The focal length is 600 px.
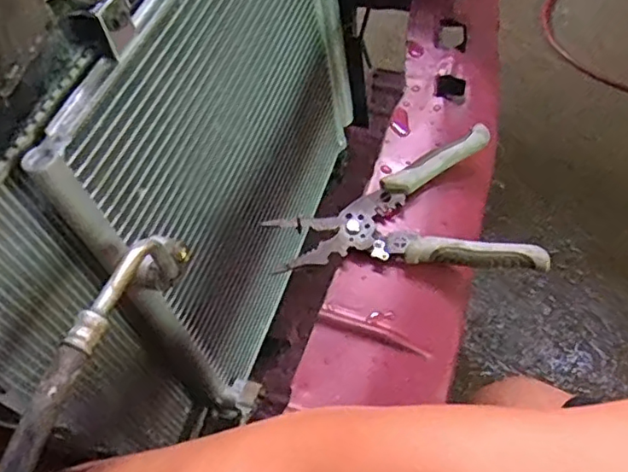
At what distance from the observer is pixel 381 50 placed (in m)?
0.95

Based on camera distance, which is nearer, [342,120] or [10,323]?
[10,323]

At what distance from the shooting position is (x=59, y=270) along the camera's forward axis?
0.41 metres

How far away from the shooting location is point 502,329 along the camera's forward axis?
0.96m

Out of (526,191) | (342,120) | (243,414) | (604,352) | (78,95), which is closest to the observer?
(78,95)

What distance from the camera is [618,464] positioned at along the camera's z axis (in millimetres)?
212

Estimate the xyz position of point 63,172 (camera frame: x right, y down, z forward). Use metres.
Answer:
(-0.142, -0.036, 0.350)

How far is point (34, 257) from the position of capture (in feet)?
1.29

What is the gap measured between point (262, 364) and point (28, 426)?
446 millimetres

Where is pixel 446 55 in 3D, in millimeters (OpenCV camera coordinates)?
(124, -168, 555)

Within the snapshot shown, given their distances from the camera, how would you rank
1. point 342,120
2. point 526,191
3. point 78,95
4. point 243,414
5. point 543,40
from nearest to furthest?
point 78,95, point 243,414, point 342,120, point 526,191, point 543,40

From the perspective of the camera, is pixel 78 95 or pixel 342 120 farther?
pixel 342 120

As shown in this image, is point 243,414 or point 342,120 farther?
point 342,120

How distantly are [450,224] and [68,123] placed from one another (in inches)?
10.86

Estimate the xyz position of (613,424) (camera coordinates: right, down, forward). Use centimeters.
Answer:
(11.6, 7.3, 23.0)

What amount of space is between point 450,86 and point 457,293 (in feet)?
0.66

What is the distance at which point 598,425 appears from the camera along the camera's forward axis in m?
0.23

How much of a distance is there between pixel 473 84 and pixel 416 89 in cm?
5.1

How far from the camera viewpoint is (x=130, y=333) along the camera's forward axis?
1.662ft

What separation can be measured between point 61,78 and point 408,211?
0.26 meters

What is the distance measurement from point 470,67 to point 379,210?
0.593ft

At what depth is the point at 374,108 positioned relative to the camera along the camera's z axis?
2.984ft

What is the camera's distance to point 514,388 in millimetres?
594
